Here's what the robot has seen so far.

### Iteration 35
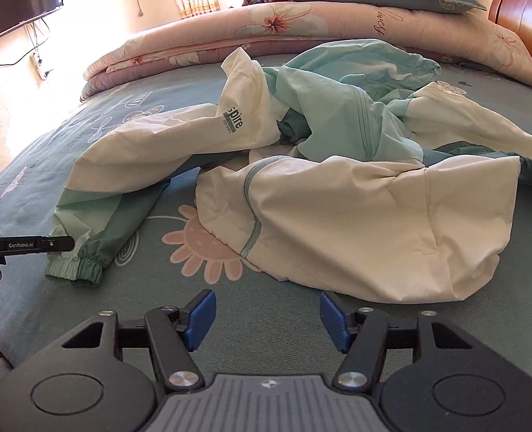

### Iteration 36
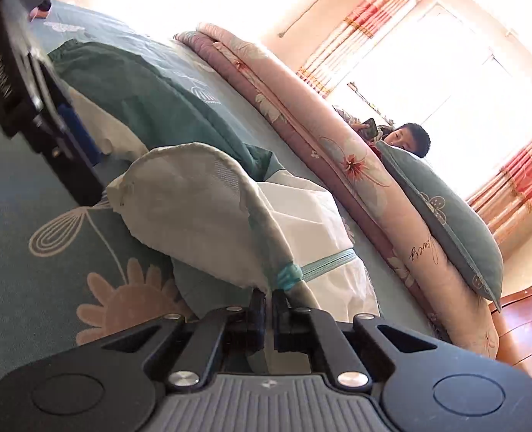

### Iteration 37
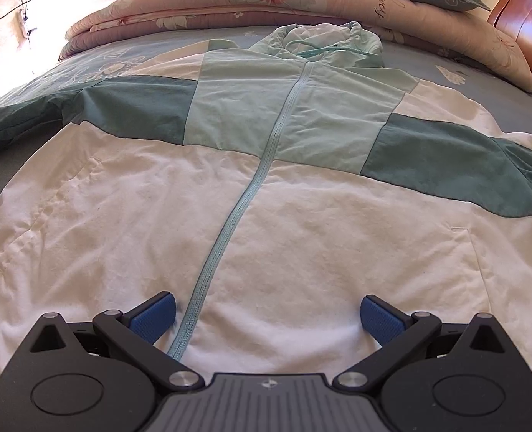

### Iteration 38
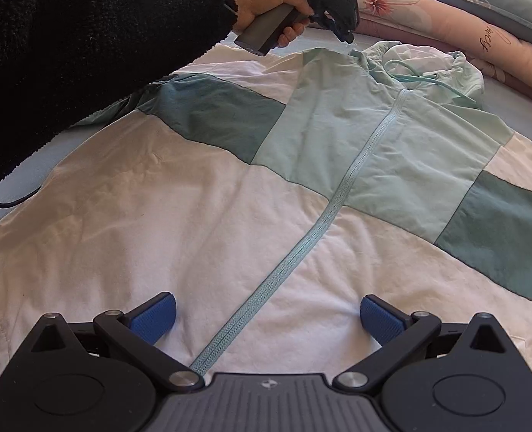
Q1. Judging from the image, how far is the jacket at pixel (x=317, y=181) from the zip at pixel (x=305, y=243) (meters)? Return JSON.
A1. {"value_m": 0.060}

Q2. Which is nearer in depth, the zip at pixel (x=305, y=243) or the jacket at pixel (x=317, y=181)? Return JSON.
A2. {"value": "zip"}

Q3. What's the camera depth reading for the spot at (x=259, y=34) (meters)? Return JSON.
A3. {"value_m": 0.277}

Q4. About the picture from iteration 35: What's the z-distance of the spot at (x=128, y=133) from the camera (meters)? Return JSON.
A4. {"value_m": 0.306}

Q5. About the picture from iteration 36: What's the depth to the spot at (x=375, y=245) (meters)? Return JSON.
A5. {"value_m": 0.899}

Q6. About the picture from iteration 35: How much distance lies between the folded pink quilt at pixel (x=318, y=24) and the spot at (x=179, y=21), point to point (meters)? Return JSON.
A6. {"value_m": 0.568}

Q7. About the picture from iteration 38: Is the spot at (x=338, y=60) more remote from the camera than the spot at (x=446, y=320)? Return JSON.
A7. {"value": true}

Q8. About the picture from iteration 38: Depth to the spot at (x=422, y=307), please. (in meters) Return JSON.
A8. {"value_m": 0.140}

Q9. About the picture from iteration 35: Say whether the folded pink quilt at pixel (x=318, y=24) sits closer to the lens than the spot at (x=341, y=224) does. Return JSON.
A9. {"value": false}

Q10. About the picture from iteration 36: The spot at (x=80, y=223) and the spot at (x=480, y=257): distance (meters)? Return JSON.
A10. {"value_m": 1.059}

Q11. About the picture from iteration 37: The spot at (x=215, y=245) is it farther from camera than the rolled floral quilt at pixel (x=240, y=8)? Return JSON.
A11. {"value": false}

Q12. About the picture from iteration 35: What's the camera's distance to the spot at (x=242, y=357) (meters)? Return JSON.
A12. {"value_m": 0.212}

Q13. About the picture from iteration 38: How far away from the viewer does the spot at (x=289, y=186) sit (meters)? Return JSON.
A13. {"value_m": 0.214}

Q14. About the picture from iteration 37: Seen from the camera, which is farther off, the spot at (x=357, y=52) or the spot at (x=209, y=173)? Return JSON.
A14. {"value": "spot at (x=357, y=52)"}

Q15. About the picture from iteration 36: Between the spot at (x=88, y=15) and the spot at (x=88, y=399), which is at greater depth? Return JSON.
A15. {"value": "spot at (x=88, y=15)"}

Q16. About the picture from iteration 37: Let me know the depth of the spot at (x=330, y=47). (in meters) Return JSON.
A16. {"value_m": 0.401}

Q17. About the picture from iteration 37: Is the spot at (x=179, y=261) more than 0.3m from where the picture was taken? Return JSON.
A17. {"value": false}

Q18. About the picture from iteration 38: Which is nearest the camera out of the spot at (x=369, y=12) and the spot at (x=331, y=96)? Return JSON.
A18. {"value": "spot at (x=331, y=96)"}

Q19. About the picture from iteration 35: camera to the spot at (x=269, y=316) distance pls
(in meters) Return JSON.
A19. {"value_m": 0.235}

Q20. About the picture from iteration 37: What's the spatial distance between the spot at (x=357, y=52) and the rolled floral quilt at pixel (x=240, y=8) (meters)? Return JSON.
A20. {"value_m": 0.628}

